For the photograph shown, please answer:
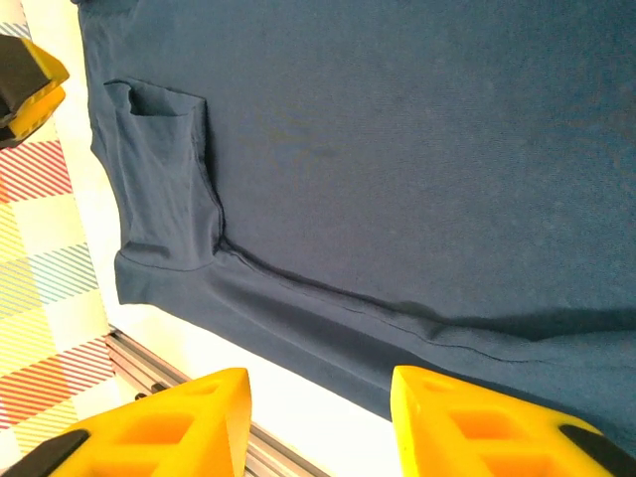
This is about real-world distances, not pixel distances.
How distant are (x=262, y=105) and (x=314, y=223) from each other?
3.31 inches

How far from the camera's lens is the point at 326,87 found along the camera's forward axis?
0.706 ft

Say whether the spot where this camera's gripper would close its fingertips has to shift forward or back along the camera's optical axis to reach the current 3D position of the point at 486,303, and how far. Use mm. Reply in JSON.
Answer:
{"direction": "forward", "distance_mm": 91}

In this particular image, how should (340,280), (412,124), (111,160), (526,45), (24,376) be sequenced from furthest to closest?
(24,376) → (111,160) → (340,280) → (412,124) → (526,45)

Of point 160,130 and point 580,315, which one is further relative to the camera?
point 160,130

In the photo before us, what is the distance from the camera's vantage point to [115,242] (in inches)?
20.77

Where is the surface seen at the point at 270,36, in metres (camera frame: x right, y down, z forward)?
(-0.026, -0.123, 0.234)

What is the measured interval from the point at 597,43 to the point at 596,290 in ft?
0.295

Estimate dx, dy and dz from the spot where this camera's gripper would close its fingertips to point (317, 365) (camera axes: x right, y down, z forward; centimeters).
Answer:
(0.2, 5.7, 19.5)

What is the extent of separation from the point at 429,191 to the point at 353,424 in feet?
0.592

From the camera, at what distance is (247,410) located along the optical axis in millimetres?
92

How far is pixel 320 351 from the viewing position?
0.266 meters

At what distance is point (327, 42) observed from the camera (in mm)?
207

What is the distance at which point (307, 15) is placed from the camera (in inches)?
8.33

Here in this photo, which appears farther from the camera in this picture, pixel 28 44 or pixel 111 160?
pixel 111 160

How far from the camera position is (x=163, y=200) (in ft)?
1.290

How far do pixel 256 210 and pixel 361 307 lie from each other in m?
0.107

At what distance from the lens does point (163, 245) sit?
42.3cm

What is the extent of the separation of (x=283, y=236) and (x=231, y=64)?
12.3 centimetres

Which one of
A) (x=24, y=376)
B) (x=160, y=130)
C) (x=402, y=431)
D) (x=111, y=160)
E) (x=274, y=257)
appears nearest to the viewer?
(x=402, y=431)

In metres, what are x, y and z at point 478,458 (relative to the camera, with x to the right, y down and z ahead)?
(0.023, 0.031, 0.055)

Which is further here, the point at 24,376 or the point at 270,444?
the point at 24,376

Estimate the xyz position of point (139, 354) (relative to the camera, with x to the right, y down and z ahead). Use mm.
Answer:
(-267, 176, 597)

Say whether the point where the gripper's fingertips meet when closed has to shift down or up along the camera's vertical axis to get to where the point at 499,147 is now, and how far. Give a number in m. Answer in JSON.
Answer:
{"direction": "up", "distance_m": 0.074}

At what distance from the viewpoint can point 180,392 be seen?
7.7cm

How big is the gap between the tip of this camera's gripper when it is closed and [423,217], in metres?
0.124

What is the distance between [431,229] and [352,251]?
0.181 ft
